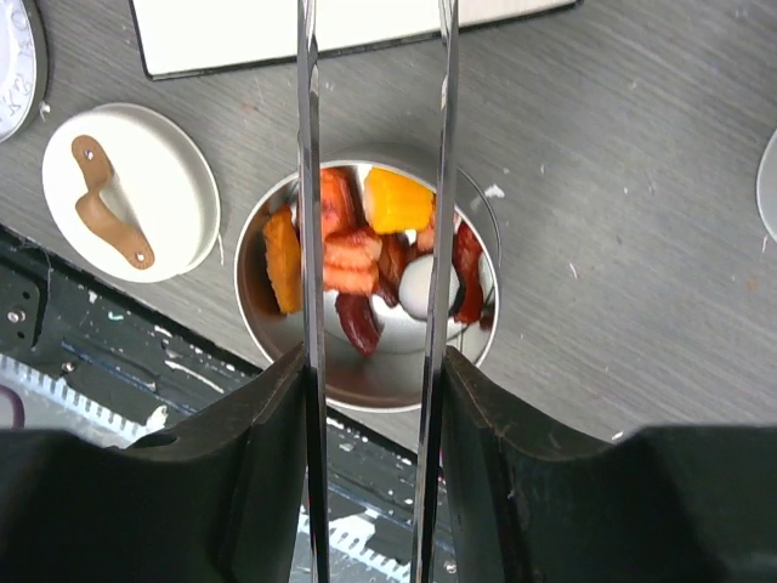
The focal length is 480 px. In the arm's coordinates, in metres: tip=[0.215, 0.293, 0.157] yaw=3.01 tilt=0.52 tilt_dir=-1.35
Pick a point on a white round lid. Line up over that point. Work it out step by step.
White round lid: at (130, 191)
Where the gripper would land: (420, 247)
Error right in the image ≈ -0.171 m
Error up in the image ≈ 0.025 m
Image right, in the arm's axes = (cos(yaw), sin(yaw)) = (cos(3.01), sin(3.01)) = (-0.991, 0.131)
Image up, in the arm's axes = (-sin(yaw), cos(yaw)) = (-0.131, -0.991)
Move = error right × image right + error up × image up = -0.171 × (-0.991, 0.131) + 0.025 × (-0.131, -0.991) = (0.166, -0.047) m
New position = tip + move = (0.215, 0.293) + (0.166, -0.047) = (0.381, 0.246) m
Length of the move = √(0.166² + (-0.047)²) = 0.173 m
Lined up already (within 0.02 m)? 0.173 ≥ 0.02, so no
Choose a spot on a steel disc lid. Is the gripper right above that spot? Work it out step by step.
Steel disc lid: at (22, 41)
Where the gripper would land: (420, 247)
Error right in the image ≈ -0.237 m
Error up in the image ≈ 0.105 m
Image right, in the arm's axes = (cos(yaw), sin(yaw)) = (cos(3.01), sin(3.01)) = (-0.991, 0.131)
Image up, in the arm's axes = (-sin(yaw), cos(yaw)) = (-0.131, -0.991)
Move = error right × image right + error up × image up = -0.237 × (-0.991, 0.131) + 0.105 × (-0.131, -0.991) = (0.221, -0.135) m
New position = tip + move = (0.215, 0.293) + (0.221, -0.135) = (0.436, 0.158) m
Length of the move = √(0.221² + (-0.135)²) = 0.259 m
Lined up (within 0.02 m)? 0.259 ≥ 0.02, so no
